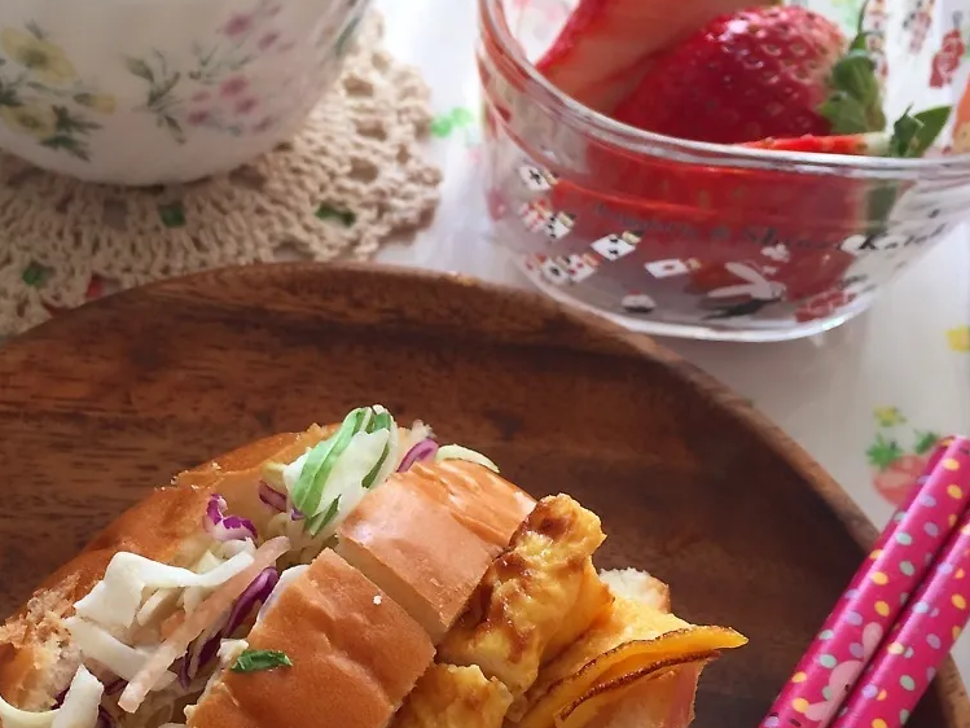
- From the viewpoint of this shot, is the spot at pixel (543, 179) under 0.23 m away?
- no
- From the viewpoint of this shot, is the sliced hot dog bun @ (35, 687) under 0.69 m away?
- yes
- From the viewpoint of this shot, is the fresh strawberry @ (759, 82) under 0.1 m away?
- no
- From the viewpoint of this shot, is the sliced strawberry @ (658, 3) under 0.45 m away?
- yes
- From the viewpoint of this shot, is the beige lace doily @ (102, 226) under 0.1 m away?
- no
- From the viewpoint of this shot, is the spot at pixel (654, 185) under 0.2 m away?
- no
